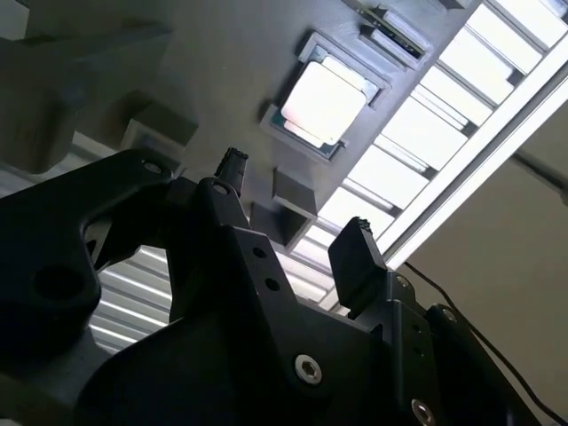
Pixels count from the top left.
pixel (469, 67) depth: 0.224 metres
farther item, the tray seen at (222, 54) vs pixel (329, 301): Pixel (329, 301)
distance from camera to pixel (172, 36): 0.206 metres
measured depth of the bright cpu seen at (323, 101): 0.212 metres
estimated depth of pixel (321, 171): 0.253 metres
